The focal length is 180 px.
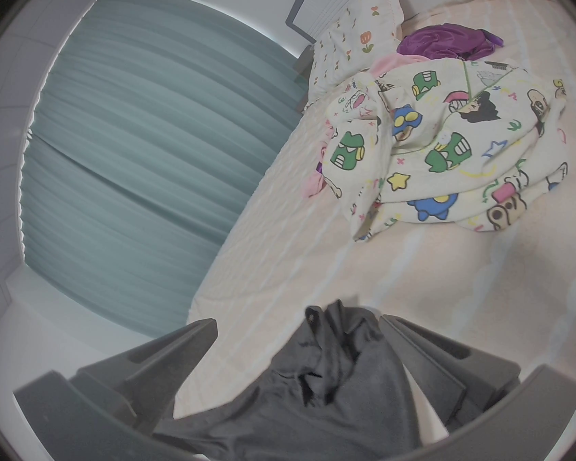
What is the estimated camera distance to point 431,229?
0.461 ft

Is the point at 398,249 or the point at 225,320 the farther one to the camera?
the point at 225,320

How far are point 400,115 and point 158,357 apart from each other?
25.1 centimetres

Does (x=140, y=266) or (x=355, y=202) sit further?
(x=140, y=266)

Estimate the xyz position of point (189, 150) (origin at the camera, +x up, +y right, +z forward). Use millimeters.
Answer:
(591, -735, 1155)

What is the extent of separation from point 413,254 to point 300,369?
0.17 m

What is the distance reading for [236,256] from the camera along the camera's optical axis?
0.70m

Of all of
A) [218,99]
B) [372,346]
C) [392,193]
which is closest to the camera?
[372,346]

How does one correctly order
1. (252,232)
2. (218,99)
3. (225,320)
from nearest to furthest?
(225,320)
(252,232)
(218,99)

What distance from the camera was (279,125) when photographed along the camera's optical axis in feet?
4.17

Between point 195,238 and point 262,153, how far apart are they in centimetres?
90.3

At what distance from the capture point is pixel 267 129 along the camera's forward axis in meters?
1.26

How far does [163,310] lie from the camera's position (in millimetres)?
1618

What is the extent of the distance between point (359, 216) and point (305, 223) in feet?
0.58

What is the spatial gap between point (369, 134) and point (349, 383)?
9.93 inches

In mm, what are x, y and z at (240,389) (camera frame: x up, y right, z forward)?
(-307, -95, 265)

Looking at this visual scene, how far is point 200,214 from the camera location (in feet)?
4.46

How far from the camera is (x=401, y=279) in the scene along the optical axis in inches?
5.91

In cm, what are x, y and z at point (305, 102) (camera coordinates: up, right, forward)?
(97.3, 12.5, 116.2)

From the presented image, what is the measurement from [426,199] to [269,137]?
4.505 feet

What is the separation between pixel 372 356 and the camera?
0.12 metres

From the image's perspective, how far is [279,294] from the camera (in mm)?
318

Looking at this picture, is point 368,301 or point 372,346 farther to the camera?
point 368,301
